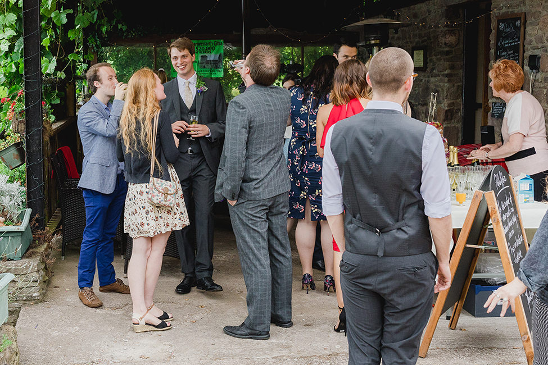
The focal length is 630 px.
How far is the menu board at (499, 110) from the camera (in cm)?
705.5
